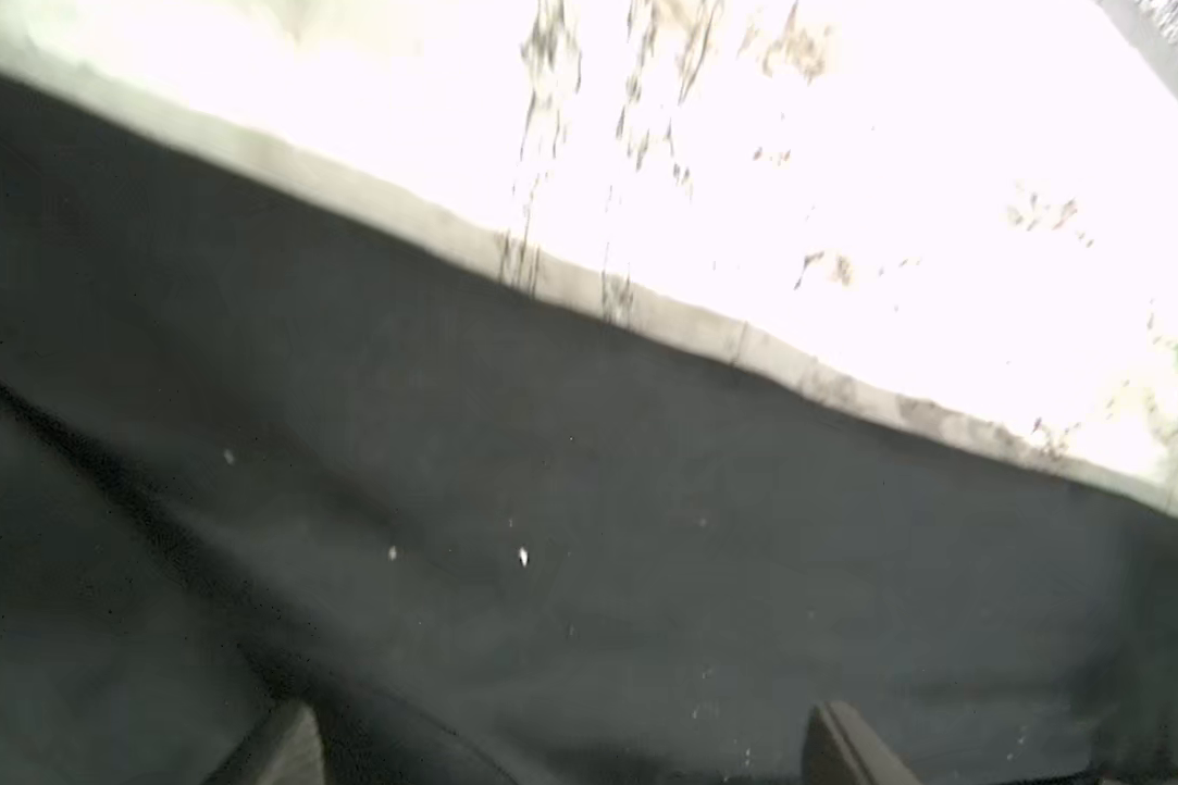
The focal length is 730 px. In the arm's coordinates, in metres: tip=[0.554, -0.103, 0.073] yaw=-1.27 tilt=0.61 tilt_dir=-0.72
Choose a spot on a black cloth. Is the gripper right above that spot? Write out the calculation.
Black cloth: pixel (2, 451)
Spot straight below the gripper: (402, 553)
Error right in the picture ≈ -0.060 m
Error up in the picture ≈ 0.032 m
Picture right, in the arm's axes = (cos(yaw), sin(yaw)) = (cos(-1.27), sin(-1.27)) = (0.296, -0.955)
Picture up, in the arm's axes = (-sin(yaw), cos(yaw)) = (0.955, 0.296)
Move = error right × picture right + error up × picture up = -0.060 × (0.296, -0.955) + 0.032 × (0.955, 0.296) = (0.013, 0.067) m
Goal = tip + move = (0.554, -0.103) + (0.013, 0.067) = (0.567, -0.036) m
Length of the move = √(0.013² + 0.067²) = 0.068 m
Lined up (within 0.02 m)? 0.068 ≥ 0.02, so no
